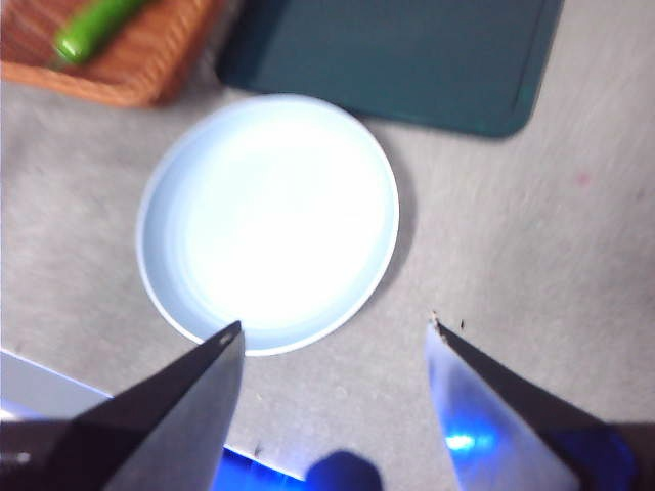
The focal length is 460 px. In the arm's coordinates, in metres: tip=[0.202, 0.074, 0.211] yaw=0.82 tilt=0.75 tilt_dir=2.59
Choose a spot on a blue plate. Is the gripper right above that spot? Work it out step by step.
Blue plate: pixel (268, 219)
Going straight down, the gripper lands at: (387, 392)
Offset right in the image ~ -0.090 m
Offset up in the image ~ 0.128 m
Image right, in the arm's axes = (cos(yaw), sin(yaw)) = (cos(0.82), sin(0.82)) = (0.682, 0.731)
Image up, in the arm's axes = (-sin(yaw), cos(yaw)) = (-0.731, 0.682)
Move = offset right * image right + offset up * image up = -0.090 * (0.682, 0.731) + 0.128 * (-0.731, 0.682) = (-0.155, 0.022) m
Target = tip + move = (0.202, 0.074) + (-0.155, 0.022) = (0.047, 0.096) m
Length of the move = sqrt((-0.155)**2 + 0.022**2) = 0.157 m
Lined up (within 0.02 m)? 0.157 >= 0.02, so no
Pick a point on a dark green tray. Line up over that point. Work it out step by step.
Dark green tray: pixel (409, 56)
Going straight down, the gripper lands at: (387, 392)
Offset right in the image ~ 0.025 m
Offset up in the image ~ 0.257 m
Image right, in the arm's axes = (cos(yaw), sin(yaw)) = (cos(0.82), sin(0.82)) = (0.682, 0.731)
Image up, in the arm's axes = (-sin(yaw), cos(yaw)) = (-0.731, 0.682)
Move = offset right * image right + offset up * image up = 0.025 * (0.682, 0.731) + 0.257 * (-0.731, 0.682) = (-0.171, 0.194) m
Target = tip + move = (0.202, 0.074) + (-0.171, 0.194) = (0.031, 0.268) m
Length of the move = sqrt((-0.171)**2 + 0.194**2) = 0.259 m
Lined up before moving (within 0.02 m)? 0.259 >= 0.02, so no
